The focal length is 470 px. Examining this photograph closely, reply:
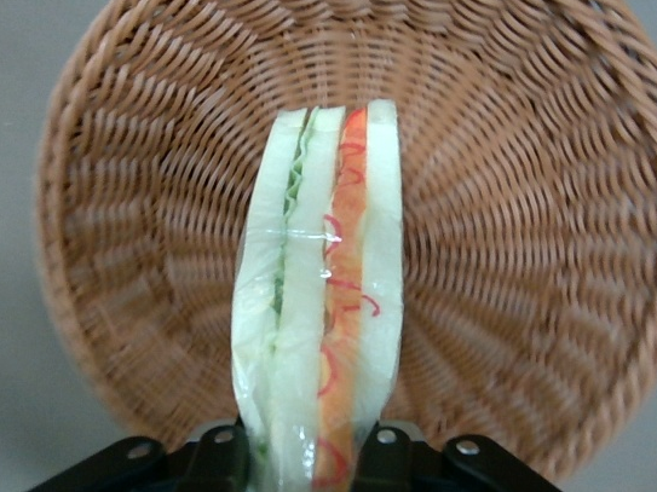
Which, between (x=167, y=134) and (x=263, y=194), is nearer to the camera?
(x=263, y=194)

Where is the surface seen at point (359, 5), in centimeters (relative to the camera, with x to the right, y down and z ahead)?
(1.4, -10.9, 21.2)

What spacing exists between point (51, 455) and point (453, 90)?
34.0 cm

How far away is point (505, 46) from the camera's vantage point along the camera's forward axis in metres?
0.20

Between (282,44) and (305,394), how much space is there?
0.17m

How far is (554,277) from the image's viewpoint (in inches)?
9.44

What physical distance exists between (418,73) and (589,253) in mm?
121

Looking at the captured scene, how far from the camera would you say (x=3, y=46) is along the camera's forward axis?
25.6cm

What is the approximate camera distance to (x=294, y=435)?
11.9 centimetres

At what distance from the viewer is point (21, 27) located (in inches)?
9.93

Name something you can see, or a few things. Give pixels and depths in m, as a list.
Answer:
- sandwich [323,305]: 0.132 m

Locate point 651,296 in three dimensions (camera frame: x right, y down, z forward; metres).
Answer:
(0.139, 0.022, 0.194)

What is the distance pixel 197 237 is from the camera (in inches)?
10.15

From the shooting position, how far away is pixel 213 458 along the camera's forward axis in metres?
0.11

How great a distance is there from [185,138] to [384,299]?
160 mm

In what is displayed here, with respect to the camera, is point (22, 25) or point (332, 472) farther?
point (22, 25)

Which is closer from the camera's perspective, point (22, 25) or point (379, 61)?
point (379, 61)

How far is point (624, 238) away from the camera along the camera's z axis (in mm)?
205
